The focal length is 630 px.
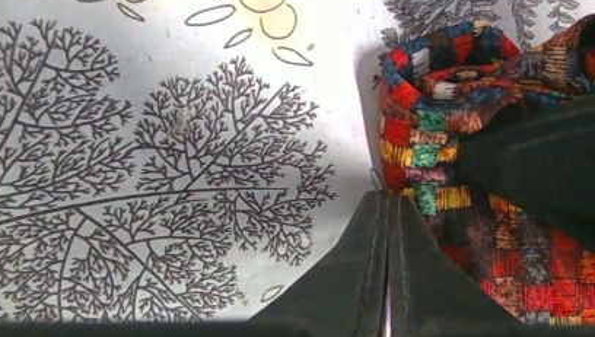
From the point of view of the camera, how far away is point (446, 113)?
131mm

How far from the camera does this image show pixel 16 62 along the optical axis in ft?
0.37

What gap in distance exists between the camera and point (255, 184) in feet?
0.46

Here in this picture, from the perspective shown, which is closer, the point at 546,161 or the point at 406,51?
the point at 546,161

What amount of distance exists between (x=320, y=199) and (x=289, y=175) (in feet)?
0.03

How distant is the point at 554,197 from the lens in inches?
4.93

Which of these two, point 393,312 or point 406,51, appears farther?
point 406,51

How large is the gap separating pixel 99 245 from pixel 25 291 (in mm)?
14

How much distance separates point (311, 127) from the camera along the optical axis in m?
0.14

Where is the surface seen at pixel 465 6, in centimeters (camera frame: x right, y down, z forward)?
(4.2, -4.1, 15.0)

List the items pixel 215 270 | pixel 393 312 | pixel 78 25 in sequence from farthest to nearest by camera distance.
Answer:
pixel 215 270 > pixel 78 25 > pixel 393 312

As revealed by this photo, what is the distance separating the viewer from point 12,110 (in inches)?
4.54

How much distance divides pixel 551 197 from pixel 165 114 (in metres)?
0.08

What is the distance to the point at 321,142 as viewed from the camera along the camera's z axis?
0.14 m

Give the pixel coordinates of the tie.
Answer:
[465,83]

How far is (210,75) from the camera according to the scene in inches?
5.05

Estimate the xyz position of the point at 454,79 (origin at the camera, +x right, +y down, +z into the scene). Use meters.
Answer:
(0.036, -0.020, 0.139)

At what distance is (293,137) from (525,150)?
5.0cm
